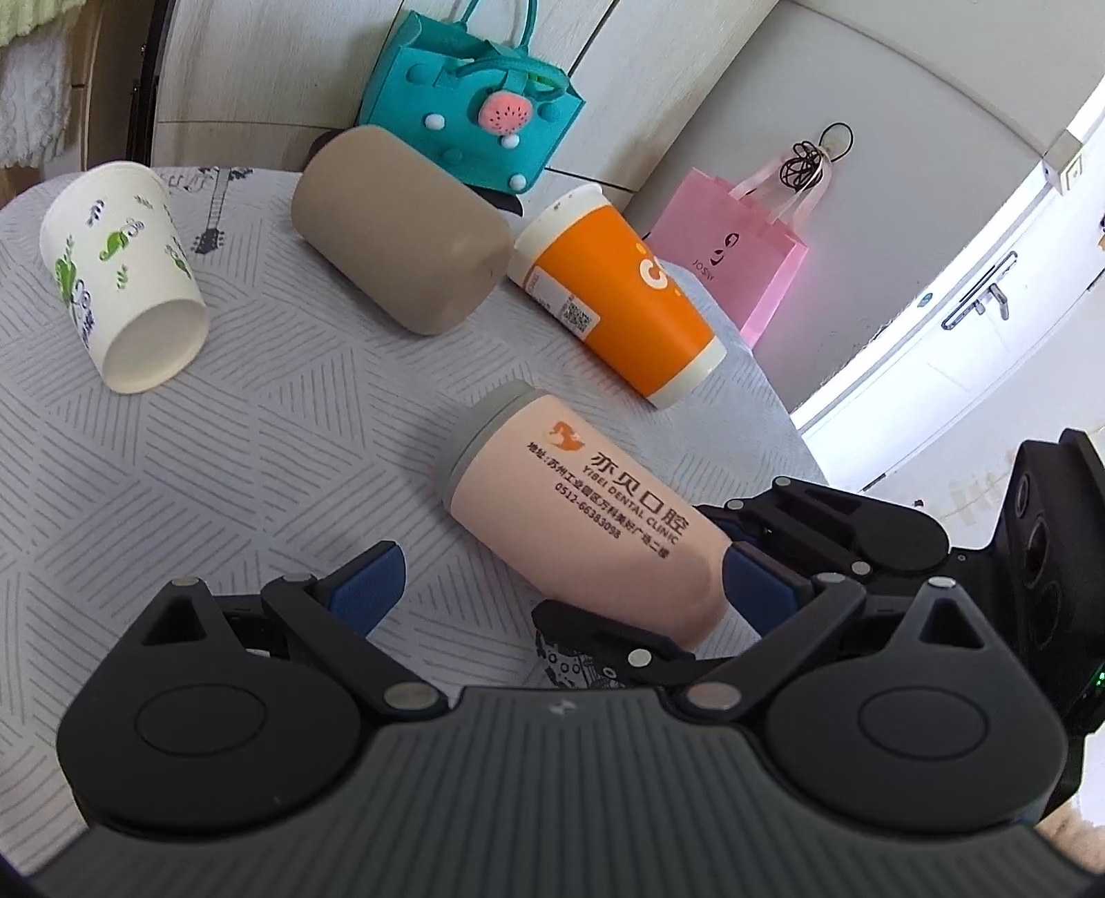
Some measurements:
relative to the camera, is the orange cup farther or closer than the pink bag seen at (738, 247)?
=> closer
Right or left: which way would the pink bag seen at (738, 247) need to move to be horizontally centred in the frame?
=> left
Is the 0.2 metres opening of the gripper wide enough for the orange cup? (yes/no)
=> yes
